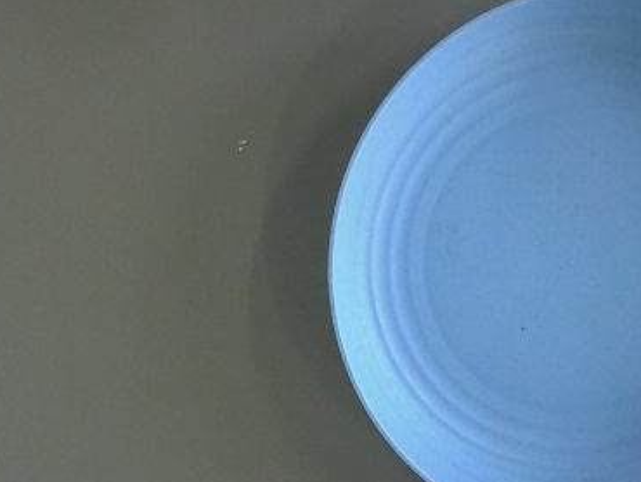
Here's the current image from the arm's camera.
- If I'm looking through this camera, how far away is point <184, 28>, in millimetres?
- ~331 millimetres
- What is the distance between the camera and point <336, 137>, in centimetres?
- ~34.5 centimetres
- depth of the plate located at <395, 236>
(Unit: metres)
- ~0.344 metres
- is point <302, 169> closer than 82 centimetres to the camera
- yes
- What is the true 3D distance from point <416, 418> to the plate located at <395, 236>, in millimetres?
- ~77 millimetres
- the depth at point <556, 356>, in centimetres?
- ~36.1 centimetres
